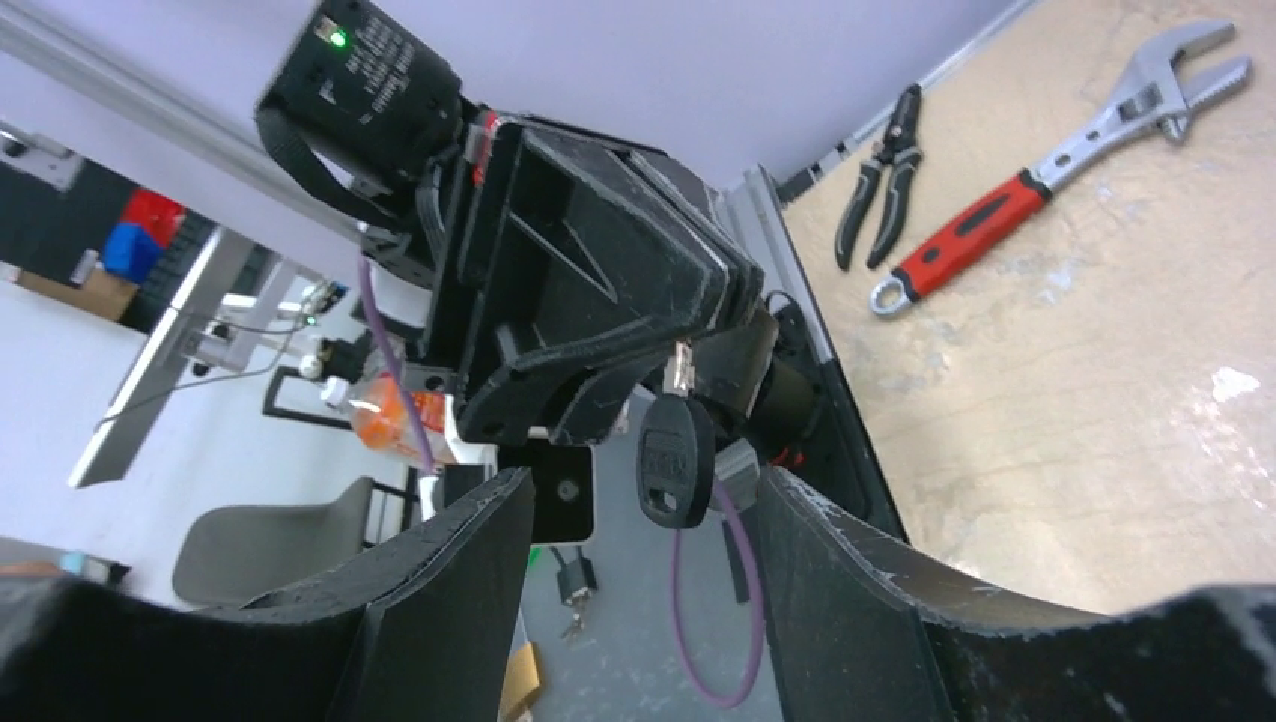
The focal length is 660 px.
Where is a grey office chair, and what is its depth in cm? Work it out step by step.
Position in the image: (253, 551)
Opposite edges: (174, 568), (364, 527)
Size in pixels = sqrt((364 - 174)**2 + (568 - 527)**2) = 194 px
Real size ~ 61.7 cm
Distance from the camera = focal length * real size / size in pixels = 660 * 61.7 / 194 = 209.9 cm
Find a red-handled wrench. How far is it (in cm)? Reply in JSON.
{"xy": [1039, 184], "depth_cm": 41.9}
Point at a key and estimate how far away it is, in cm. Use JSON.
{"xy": [671, 462], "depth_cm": 14.0}
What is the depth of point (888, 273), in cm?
49.7
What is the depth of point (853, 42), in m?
0.579
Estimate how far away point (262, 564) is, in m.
2.227
